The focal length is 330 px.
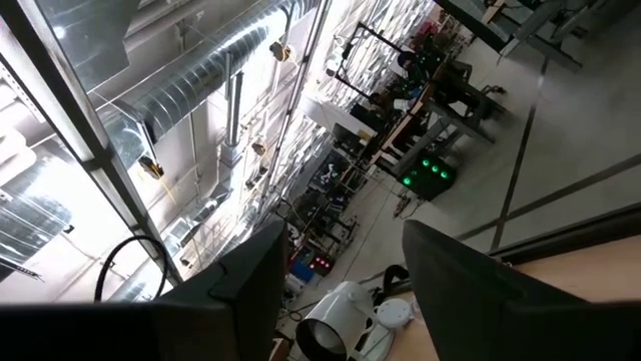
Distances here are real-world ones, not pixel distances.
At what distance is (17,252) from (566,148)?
149.42 inches

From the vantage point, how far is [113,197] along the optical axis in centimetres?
246.5

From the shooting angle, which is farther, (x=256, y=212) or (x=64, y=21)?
(x=256, y=212)

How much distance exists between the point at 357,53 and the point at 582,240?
196.15 inches

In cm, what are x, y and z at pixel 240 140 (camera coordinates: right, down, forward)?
(-126.8, -60.8, 526.9)

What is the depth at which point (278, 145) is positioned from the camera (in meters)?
5.391

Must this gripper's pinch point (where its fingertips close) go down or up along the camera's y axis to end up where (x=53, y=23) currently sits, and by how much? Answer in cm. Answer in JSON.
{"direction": "up", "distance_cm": 74.6}

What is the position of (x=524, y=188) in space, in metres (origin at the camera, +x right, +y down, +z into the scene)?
(1.441, 0.067, 2.272)

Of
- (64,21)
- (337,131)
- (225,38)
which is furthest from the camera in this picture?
(337,131)

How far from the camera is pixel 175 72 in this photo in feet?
10.094

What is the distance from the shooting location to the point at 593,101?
2173mm

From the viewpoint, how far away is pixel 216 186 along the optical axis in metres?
5.360

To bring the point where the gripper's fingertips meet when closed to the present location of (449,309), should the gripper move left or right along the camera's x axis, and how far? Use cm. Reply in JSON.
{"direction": "right", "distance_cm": 2.1}

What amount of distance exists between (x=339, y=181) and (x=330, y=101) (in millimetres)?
1339

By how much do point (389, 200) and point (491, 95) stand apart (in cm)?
228.6

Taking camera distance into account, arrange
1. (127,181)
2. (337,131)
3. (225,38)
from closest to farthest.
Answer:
(127,181), (225,38), (337,131)

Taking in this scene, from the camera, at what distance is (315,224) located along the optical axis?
18.894 feet

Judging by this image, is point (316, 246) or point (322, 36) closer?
point (322, 36)

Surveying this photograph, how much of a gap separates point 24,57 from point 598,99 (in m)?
3.142

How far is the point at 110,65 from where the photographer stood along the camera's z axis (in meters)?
2.002

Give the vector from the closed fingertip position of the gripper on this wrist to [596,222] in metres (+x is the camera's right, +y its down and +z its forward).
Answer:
(0.285, 0.028, 0.235)

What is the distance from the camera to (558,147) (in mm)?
2202

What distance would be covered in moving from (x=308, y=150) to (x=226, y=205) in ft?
5.389

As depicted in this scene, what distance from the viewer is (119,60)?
2.049 meters

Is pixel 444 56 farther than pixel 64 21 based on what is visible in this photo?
Yes

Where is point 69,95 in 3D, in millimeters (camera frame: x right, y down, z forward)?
(-1205, -399, 1557)

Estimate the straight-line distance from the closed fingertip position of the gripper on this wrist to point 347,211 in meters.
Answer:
5.912
